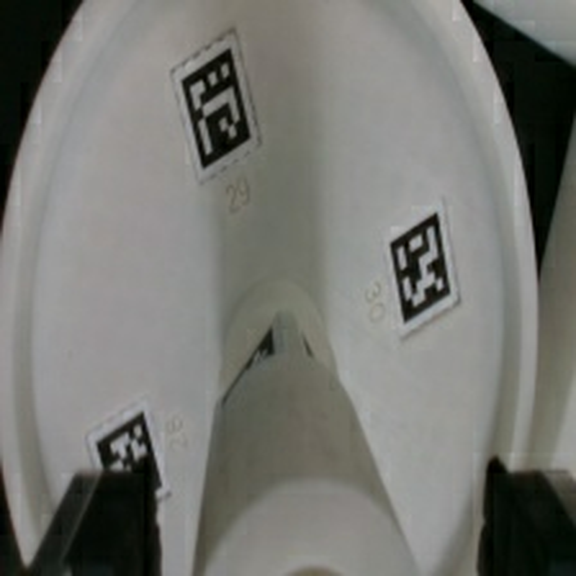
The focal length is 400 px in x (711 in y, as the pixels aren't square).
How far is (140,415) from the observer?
0.167m

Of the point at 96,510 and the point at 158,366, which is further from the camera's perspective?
the point at 158,366

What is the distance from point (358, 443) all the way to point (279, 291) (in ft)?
0.265

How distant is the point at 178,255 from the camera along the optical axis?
16.2 centimetres

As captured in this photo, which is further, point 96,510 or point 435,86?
point 435,86

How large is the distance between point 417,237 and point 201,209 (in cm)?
8.9

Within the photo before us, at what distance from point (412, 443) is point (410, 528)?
22mm

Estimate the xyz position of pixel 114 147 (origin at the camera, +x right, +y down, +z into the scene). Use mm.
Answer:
(-68, -29, 156)

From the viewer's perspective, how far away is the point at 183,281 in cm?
16.3

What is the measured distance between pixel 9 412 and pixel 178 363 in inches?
2.42

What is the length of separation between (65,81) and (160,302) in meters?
0.055

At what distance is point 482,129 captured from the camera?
6.35 inches

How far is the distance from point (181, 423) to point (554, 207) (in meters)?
0.166

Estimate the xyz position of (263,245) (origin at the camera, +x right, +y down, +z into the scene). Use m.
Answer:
(-0.012, -0.009, 0.164)

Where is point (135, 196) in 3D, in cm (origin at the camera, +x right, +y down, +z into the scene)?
(-6.1, -1.9, 15.8)

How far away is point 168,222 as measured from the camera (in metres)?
0.160

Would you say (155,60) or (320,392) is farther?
(155,60)

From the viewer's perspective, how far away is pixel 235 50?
0.512ft

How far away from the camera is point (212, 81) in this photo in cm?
15.6

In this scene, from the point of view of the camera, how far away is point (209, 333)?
16.6 centimetres

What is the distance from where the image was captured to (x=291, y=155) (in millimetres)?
162
